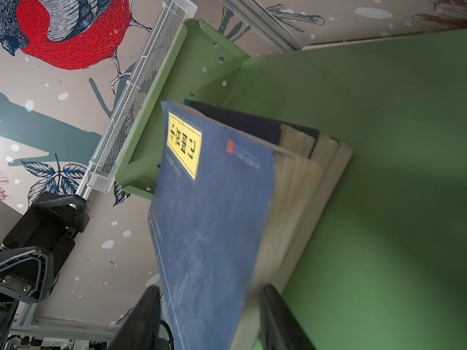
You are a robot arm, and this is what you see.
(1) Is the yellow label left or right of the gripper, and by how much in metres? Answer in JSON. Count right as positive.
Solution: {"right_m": -0.019}
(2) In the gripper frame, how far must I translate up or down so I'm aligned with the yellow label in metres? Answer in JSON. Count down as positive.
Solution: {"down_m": -0.013}
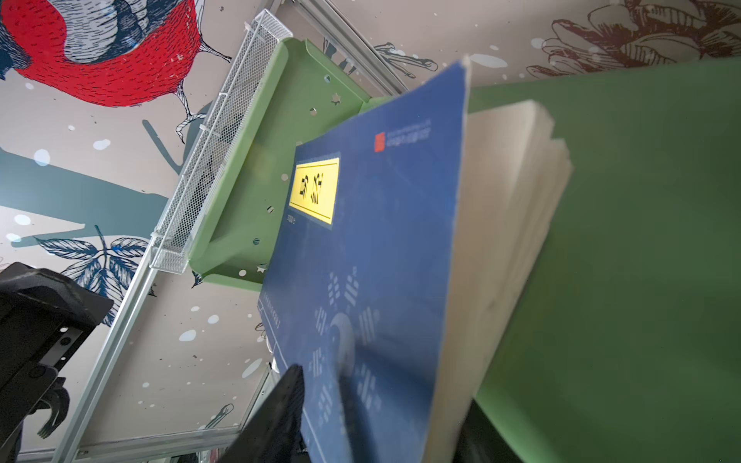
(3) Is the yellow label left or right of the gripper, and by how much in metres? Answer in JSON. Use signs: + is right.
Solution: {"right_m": -0.031}
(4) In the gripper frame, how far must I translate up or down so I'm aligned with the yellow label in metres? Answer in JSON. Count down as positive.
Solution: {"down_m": -0.041}
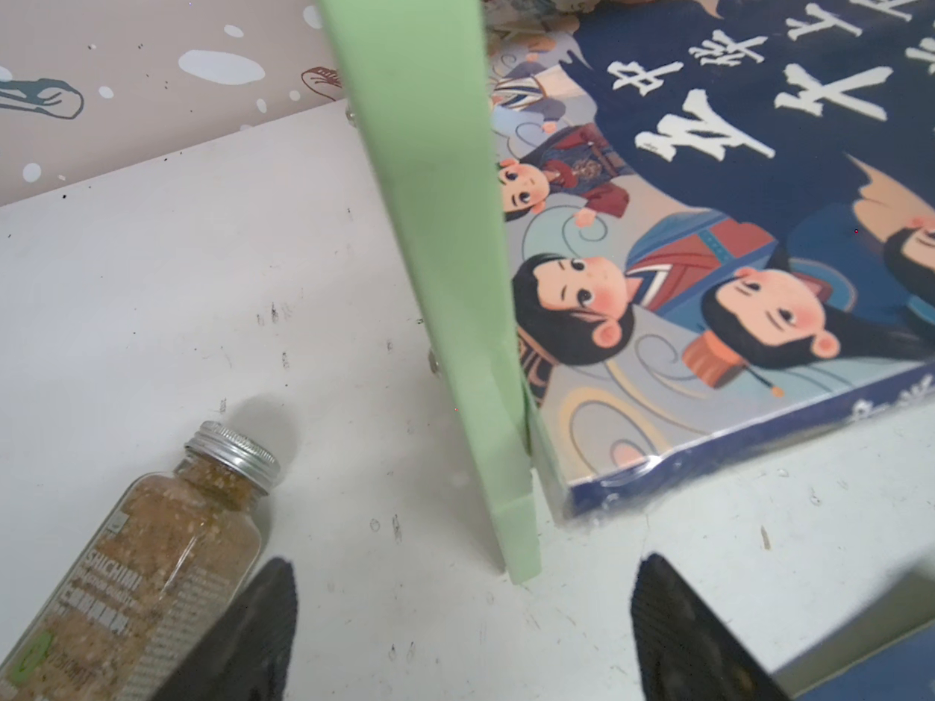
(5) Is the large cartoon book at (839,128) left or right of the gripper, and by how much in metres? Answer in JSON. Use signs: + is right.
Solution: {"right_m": 0.095}
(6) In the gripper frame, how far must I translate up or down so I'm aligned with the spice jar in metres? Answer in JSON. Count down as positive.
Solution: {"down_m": 0.085}
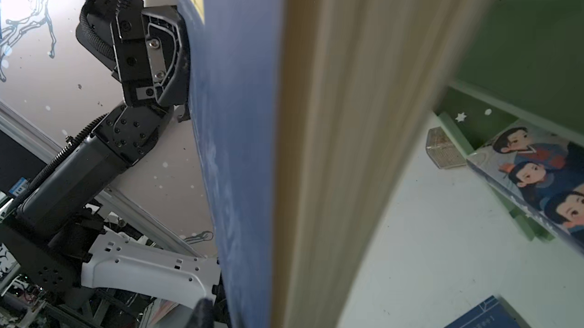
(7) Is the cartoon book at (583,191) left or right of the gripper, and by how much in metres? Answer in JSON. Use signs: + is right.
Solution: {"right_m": 0.224}
